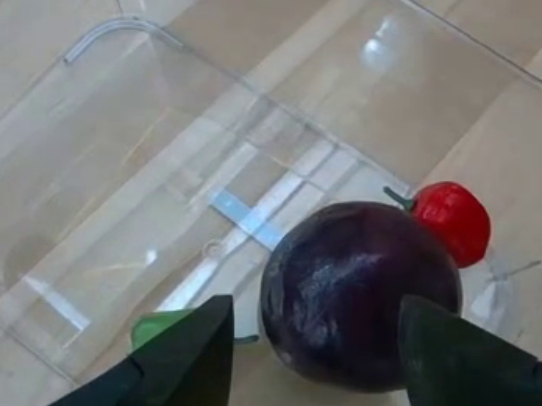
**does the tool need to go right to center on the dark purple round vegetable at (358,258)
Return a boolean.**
true

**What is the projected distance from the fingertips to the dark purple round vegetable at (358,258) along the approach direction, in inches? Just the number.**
1.7

